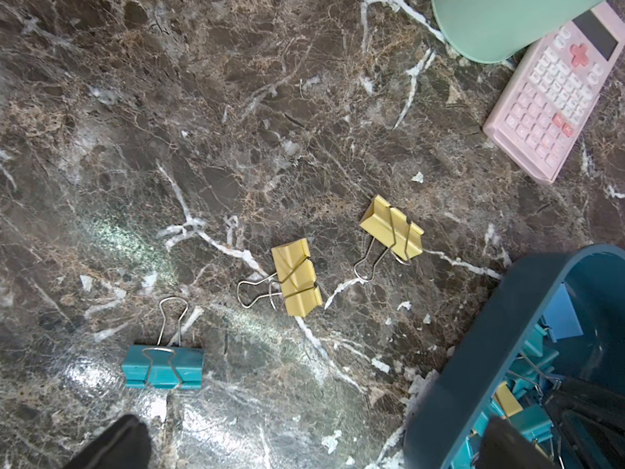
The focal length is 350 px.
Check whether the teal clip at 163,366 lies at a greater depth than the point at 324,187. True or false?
false
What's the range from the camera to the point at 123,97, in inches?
around 9.3 inches
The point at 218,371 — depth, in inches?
around 10.0 inches
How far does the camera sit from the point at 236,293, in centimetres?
around 25.7 centimetres
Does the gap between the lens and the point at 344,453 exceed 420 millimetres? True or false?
false
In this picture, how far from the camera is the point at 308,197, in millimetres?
around 269 millimetres
